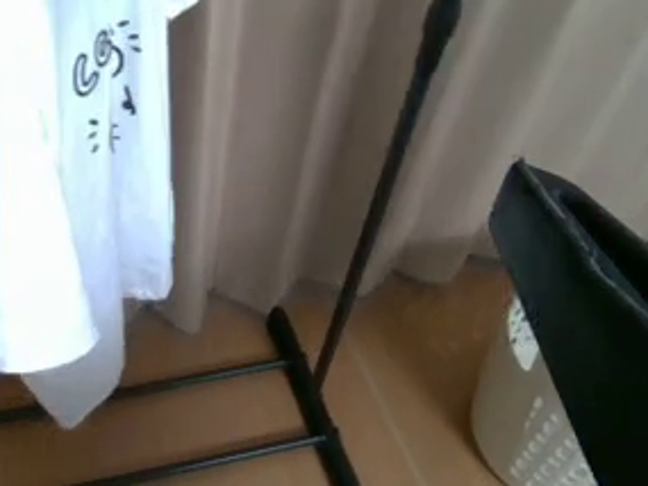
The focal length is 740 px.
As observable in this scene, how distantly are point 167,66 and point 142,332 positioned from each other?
0.717 metres

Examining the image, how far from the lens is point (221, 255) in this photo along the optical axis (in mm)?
1430

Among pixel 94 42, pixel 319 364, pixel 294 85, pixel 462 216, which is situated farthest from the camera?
pixel 462 216

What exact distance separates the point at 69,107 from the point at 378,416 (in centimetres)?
97.5

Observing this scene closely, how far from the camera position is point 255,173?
1.259 metres

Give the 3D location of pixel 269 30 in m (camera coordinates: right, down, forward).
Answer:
(-0.079, -0.304, 1.061)

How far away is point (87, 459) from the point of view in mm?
1254

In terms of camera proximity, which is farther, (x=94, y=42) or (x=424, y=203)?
(x=424, y=203)

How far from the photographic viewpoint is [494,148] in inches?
54.57

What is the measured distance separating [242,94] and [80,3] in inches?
22.24

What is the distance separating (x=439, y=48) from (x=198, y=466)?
2.666 feet

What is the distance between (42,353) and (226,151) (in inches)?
27.09

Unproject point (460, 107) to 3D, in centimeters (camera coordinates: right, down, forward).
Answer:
(22.4, -23.3, 133.6)

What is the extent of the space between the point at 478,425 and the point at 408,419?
0.124 m

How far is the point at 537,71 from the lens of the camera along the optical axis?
4.138 ft

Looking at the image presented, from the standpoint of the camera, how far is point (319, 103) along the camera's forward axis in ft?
3.711

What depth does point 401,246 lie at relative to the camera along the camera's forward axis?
158.1 centimetres

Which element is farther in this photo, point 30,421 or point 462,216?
point 462,216

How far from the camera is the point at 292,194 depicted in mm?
1272

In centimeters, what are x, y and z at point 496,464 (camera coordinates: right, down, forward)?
(28.7, 37.9, 137.1)

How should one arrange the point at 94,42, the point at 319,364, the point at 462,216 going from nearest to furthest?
the point at 94,42 < the point at 319,364 < the point at 462,216

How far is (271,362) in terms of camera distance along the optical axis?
4.781ft

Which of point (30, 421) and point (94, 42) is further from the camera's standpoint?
point (30, 421)
